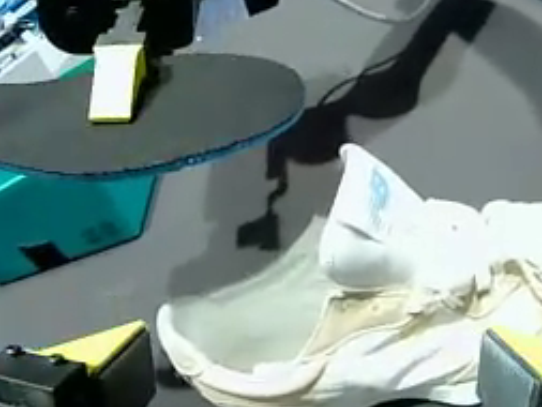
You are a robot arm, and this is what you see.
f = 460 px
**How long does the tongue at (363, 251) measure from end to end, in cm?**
6.0

